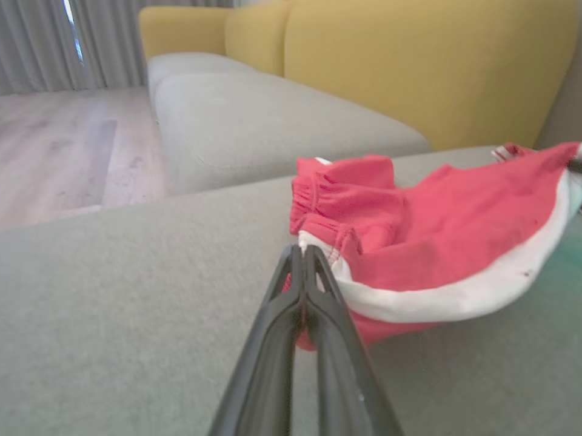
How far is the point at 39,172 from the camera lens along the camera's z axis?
1.263m

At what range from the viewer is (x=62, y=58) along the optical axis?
2.720m

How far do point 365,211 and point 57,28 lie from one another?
358.2 cm

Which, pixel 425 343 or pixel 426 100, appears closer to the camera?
pixel 425 343

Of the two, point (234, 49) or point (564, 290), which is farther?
point (234, 49)

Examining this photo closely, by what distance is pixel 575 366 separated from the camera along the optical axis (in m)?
0.157

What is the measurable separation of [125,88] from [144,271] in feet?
11.119

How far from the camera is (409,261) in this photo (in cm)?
16.5

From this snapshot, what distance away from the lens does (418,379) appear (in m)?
0.150

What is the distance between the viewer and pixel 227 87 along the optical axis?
978 mm

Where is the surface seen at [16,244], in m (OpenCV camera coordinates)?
(-0.243, 0.023, 0.261)

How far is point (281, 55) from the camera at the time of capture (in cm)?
150.9

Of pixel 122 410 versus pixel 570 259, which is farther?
pixel 570 259

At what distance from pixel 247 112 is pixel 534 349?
0.664 m

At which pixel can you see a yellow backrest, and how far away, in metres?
[428,60], 0.717 metres

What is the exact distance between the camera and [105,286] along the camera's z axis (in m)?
0.207

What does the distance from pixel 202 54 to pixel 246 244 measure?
2.327 m

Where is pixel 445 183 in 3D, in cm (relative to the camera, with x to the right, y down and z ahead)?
(15.7, -3.5, 29.7)
